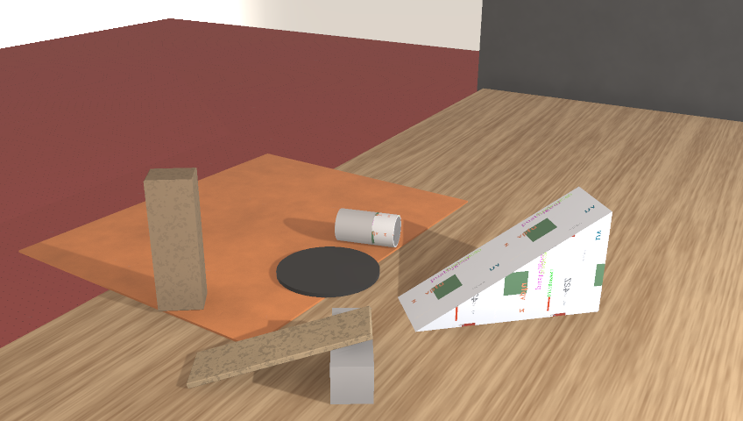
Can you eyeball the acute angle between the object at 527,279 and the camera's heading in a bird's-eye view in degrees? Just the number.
77

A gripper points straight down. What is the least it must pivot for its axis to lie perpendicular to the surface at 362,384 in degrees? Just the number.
90

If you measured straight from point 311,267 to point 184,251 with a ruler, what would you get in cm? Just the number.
13.4

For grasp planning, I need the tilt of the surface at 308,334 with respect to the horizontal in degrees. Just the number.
17

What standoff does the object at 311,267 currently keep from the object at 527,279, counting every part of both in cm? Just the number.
2.9

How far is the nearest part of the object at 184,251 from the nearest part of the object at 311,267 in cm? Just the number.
6.5

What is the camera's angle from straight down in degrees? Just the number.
68

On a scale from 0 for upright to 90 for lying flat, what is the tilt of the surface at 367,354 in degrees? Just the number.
90

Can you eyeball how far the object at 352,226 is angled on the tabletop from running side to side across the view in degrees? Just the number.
16

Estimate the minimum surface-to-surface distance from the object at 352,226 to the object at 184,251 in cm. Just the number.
14.9

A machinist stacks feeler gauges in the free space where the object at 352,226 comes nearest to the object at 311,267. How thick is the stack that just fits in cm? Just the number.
1.3

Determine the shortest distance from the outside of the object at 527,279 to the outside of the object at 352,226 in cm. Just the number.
8.5

